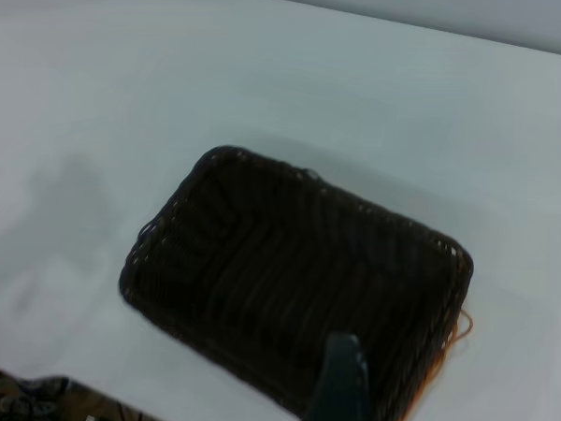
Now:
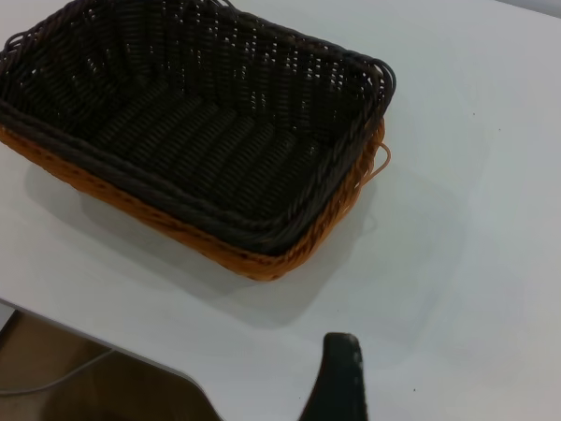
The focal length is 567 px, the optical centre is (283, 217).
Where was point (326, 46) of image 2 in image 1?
[410, 224]
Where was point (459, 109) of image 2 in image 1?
[551, 216]
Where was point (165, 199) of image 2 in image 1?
[277, 396]
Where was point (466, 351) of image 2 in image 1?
out of view
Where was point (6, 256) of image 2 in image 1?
[158, 391]
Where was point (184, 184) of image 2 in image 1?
[292, 325]
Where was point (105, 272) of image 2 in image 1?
[235, 405]
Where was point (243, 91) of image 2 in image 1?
[336, 236]
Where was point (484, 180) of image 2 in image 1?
out of view
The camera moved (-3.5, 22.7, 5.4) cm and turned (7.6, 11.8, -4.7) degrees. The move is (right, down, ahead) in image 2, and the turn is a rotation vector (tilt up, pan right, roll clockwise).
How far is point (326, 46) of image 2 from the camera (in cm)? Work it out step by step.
Match in image 1: (410, 224)
Lens distortion: small
Corrected for the turn = (410, 224) rotated by (-7.6, -11.8, 4.7) degrees = (288, 304)
Shift in y = 304 - 46 = 258 px
Pixels from centre = 304 - 217 = 87 px
Depth = (focal length × move down - pixels from centre × move ahead) / shift = (567 × 22.7 - 87 × 5.4) / 258 = (12870.9 - 469.8) / 258 = 12401.1 / 258 = 48.1 cm
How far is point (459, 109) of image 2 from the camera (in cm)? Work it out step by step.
Match in image 1: (551, 216)
Lens distortion: small
Corrected for the turn = (551, 216) rotated by (-7.6, -11.8, 4.7) degrees = (417, 305)
Shift in y = 305 - 109 = 196 px
Pixels from centre = 305 - 217 = 88 px
Depth = (focal length × move down - pixels from centre × move ahead) / shift = (567 × 22.7 - 88 × 5.4) / 196 = (12870.9 - 475.2) / 196 = 12395.7 / 196 = 63.2 cm
